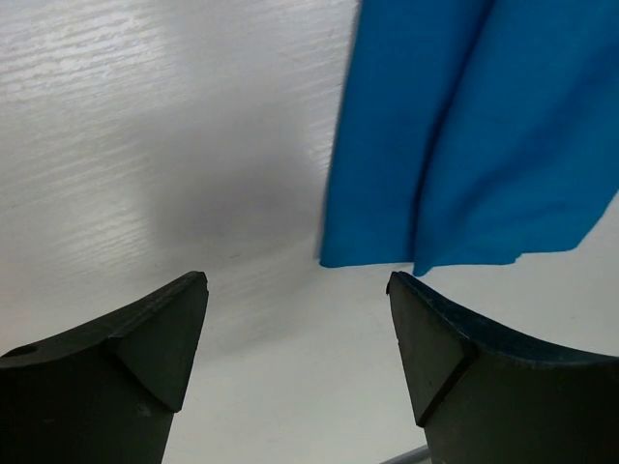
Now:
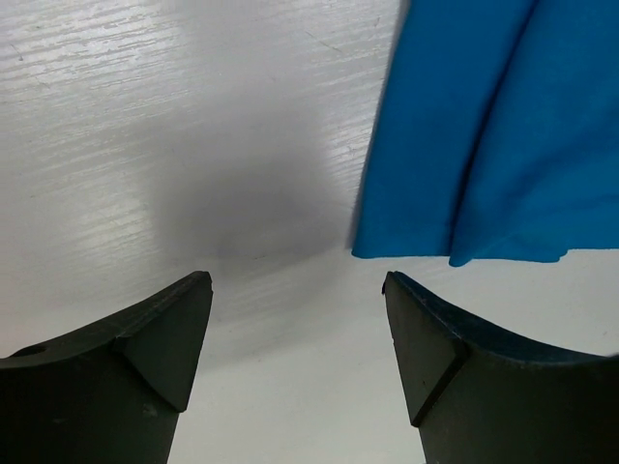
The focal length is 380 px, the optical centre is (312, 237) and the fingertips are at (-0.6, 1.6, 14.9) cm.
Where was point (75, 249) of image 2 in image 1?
[62, 254]
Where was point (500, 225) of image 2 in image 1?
[456, 232]
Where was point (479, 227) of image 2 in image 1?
[437, 238]
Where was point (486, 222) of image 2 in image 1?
[443, 233]
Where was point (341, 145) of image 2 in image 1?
[306, 147]
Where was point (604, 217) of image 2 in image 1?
[550, 220]
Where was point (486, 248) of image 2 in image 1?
[445, 256]
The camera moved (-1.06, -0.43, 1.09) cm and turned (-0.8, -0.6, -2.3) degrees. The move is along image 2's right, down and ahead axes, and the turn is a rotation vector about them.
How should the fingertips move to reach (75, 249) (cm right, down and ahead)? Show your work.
Match in image 1: (62, 254)
Lens distortion: small, but the shift is too small to rely on once the turn is undone
Depth ≈ 14.8 cm
Right of the camera = (x − centre x) × depth ÷ focal length = (75 − 312) × 14.8 ÷ 380 = -9.2 cm
Down from the camera = (y − centre y) × depth ÷ focal length = (249 − 237) × 14.8 ÷ 380 = 0.5 cm
From the fingertips = (right, down, depth) − fingertips = (-9.2, 0.5, 14.8) − (-0.6, 1.6, 14.9) = (-8.6, -1.1, -0.1) cm
Between the fingers? no
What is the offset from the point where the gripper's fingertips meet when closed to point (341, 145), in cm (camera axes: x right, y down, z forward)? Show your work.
Match in image 1: (306, 147)
Lens distortion: small
Corrected for the turn = (306, 147) rotated by (0.8, 0.6, 2.3) degrees = (314, 141)
Parallax in x = 314 − 341 = -27 px
Pixels from centre = 314 − 312 = 2 px
Depth = (focal length × move right − pixels from centre × move ahead) ÷ parallax = (380 × (-1.06) − 2 × 1.09) ÷ (-27) = (-402.8 − 2.18) ÷ (-27) = -404.98 ÷ (-27) = 15.0 cm
Right of the camera = (x − centre x) × depth ÷ focal length = (341 − 312) × 15.0 ÷ 380 = 1.1 cm
Down from the camera = (y − centre y) × depth ÷ focal length = (145 − 237) × 15.0 ÷ 380 = -3.6 cm
From the fingertips = (right, down, depth) − fingertips = (1.1, -3.6, 15.0) − (-0.6, 1.6, 14.9) = (1.7, -5.2, 0.1) cm
Between the fingers? no
